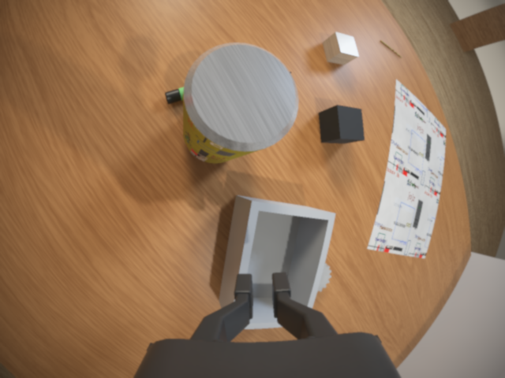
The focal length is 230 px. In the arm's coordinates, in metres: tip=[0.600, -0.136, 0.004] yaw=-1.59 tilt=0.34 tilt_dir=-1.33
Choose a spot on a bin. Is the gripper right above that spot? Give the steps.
Bin: pixel (275, 253)
Spot straight below the gripper: (242, 260)
Error right in the image ~ 0.053 m
Error up in the image ~ -0.020 m, ignoring height (the point only appears above the landing spot because of the viewpoint)
Image right, in the arm's axes = (cos(yaw), sin(yaw)) = (cos(-1.59), sin(-1.59)) = (-0.019, -1.000)
Image up, in the arm's axes = (-sin(yaw), cos(yaw)) = (1.000, -0.019)
Move = error right * image right + error up * image up = 0.053 * (-0.019, -1.000) + (-0.020) * (1.000, -0.019) = (-0.021, -0.053) m
Target = tip + move = (0.600, -0.136) + (-0.021, -0.053) = (0.579, -0.189) m
Distance to move = sqrt((-0.021)**2 + (-0.053)**2) = 0.057 m
Lined up (within 0.02 m)? 0.057 >= 0.02, so no
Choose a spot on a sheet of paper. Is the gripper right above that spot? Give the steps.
Sheet of paper: pixel (410, 179)
Spot straight below the gripper: (242, 260)
Error right in the image ~ 0.320 m
Error up in the image ~ 0.053 m
Image right, in the arm's axes = (cos(yaw), sin(yaw)) = (cos(-1.59), sin(-1.59)) = (-0.019, -1.000)
Image up, in the arm's axes = (-sin(yaw), cos(yaw)) = (1.000, -0.019)
Move = error right * image right + error up * image up = 0.320 * (-0.019, -1.000) + 0.053 * (1.000, -0.019) = (0.047, -0.321) m
Target = tip + move = (0.600, -0.136) + (0.047, -0.321) = (0.647, -0.457) m
Distance to move = sqrt(0.047**2 + (-0.321)**2) = 0.324 m
Lined up (within 0.02 m)? 0.324 >= 0.02, so no
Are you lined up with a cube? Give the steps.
Cube: pixel (341, 124)
Spot straight below the gripper: (242, 260)
Error right in the image ~ 0.124 m
Error up in the image ~ 0.123 m
Image right, in the arm's axes = (cos(yaw), sin(yaw)) = (cos(-1.59), sin(-1.59)) = (-0.019, -1.000)
Image up, in the arm's axes = (-sin(yaw), cos(yaw)) = (1.000, -0.019)
Move = error right * image right + error up * image up = 0.124 * (-0.019, -1.000) + 0.123 * (1.000, -0.019) = (0.121, -0.126) m
Target = tip + move = (0.600, -0.136) + (0.121, -0.126) = (0.721, -0.262) m
Distance to move = sqrt(0.121**2 + (-0.126)**2) = 0.175 m
Lined up (within 0.02 m)? 0.175 >= 0.02, so no
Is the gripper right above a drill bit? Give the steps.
Drill bit: pixel (390, 48)
Spot straight below the gripper: (242, 260)
Error right in the image ~ 0.304 m
Error up in the image ~ 0.298 m
Image right, in the arm's axes = (cos(yaw), sin(yaw)) = (cos(-1.59), sin(-1.59)) = (-0.019, -1.000)
Image up, in the arm's axes = (-sin(yaw), cos(yaw)) = (1.000, -0.019)
Move = error right * image right + error up * image up = 0.304 * (-0.019, -1.000) + 0.298 * (1.000, -0.019) = (0.292, -0.310) m
Target = tip + move = (0.600, -0.136) + (0.292, -0.310) = (0.892, -0.446) m
Distance to move = sqrt(0.292**2 + (-0.310)**2) = 0.426 m
Lined up (within 0.02 m)? 0.426 >= 0.02, so no
